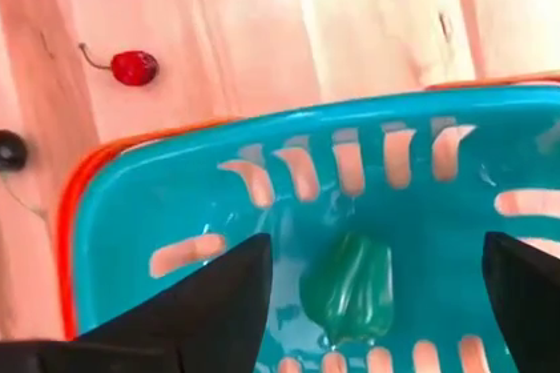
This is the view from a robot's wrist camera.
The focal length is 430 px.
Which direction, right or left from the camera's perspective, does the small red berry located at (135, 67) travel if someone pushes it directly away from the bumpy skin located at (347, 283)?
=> left
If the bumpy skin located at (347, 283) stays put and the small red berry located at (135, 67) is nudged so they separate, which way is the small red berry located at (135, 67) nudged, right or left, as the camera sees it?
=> left
